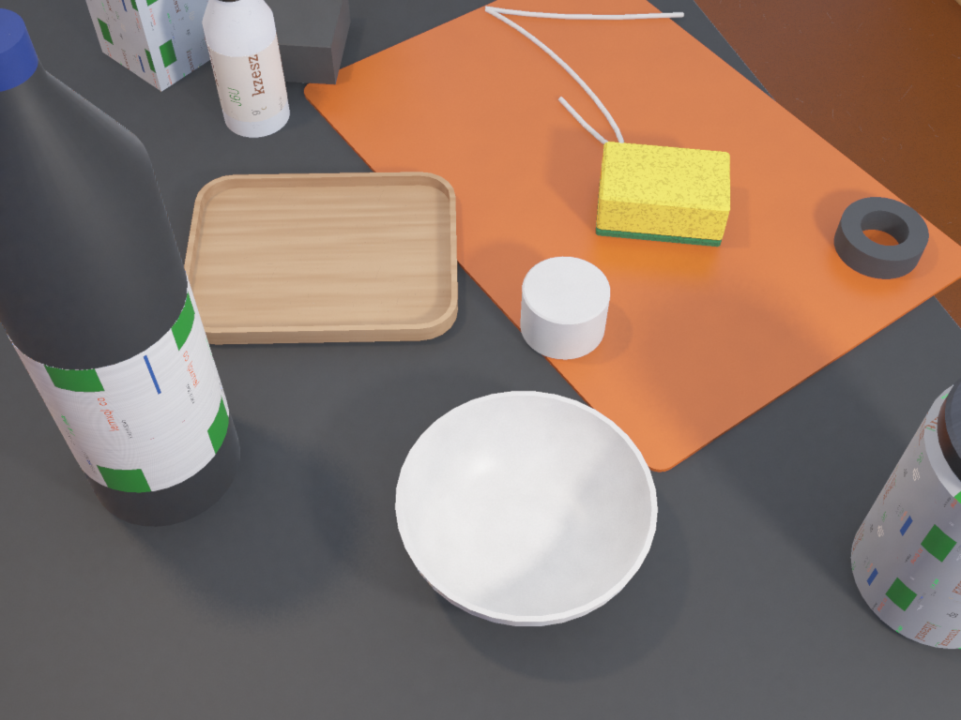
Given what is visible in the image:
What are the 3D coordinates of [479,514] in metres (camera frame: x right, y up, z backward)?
(-0.001, -0.089, -0.650)

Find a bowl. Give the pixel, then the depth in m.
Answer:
[526,508], 0.653 m

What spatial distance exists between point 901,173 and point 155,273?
1798 mm

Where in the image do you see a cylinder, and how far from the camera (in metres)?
(564,307), 0.692 metres

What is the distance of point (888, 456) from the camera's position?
68.0cm

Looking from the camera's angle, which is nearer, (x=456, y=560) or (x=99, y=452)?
(x=99, y=452)

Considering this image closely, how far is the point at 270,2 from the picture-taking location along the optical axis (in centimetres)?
87.0

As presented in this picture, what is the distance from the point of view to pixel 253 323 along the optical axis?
72.9 centimetres

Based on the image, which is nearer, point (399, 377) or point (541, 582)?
point (541, 582)

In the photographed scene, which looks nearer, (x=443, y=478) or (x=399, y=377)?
(x=443, y=478)

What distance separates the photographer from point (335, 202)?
2.600ft

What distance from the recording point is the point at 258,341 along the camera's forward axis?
2.367ft

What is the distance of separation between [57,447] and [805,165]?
1.790ft

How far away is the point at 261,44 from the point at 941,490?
0.526 meters

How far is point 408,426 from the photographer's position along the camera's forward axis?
69.0 cm

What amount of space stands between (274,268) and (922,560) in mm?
438

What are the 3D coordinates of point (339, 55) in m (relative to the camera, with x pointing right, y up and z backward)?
(-0.109, 0.236, -0.875)

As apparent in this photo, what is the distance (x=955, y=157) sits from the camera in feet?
6.761

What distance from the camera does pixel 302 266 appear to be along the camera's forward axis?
2.484 feet
